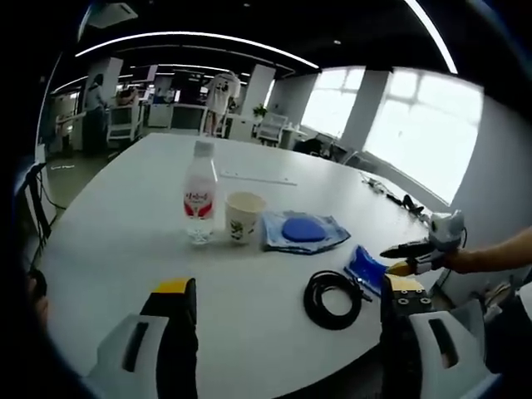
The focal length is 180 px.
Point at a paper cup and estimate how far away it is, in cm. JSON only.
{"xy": [244, 207], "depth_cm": 28.9}
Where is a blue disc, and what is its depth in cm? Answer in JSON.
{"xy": [298, 229], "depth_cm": 39.1}
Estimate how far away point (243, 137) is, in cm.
301.7
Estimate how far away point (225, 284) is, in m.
0.231
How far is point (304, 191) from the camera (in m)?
0.638
